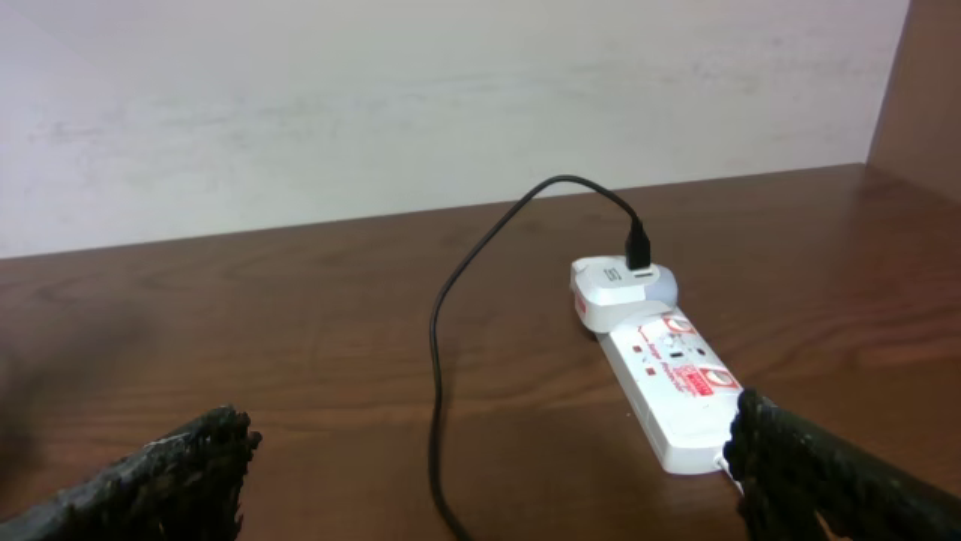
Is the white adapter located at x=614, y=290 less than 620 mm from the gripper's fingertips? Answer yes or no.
yes
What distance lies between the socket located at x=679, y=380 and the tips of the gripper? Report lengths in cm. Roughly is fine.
24 cm
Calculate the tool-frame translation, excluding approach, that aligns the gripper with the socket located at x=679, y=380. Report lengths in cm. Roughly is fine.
right by 12 cm and down by 11 cm
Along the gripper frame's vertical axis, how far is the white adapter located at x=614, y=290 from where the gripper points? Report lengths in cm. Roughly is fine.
down by 8 cm
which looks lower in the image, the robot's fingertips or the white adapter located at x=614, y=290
the robot's fingertips
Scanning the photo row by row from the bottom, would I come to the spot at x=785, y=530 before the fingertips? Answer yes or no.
yes
